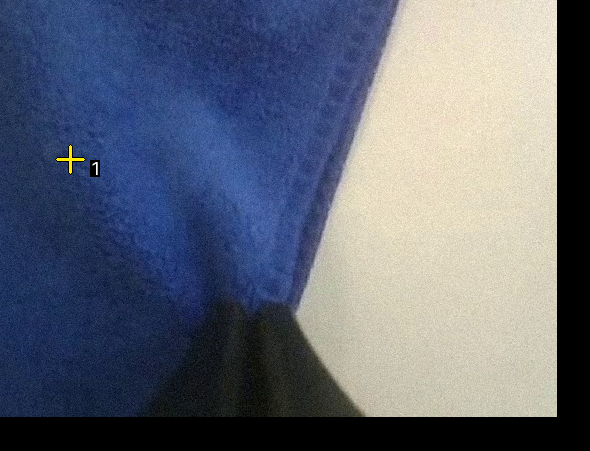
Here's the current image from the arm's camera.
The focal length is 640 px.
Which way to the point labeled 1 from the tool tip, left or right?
left
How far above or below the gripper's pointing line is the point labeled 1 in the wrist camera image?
2.8 cm up
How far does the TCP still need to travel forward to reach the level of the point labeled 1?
3.4 cm
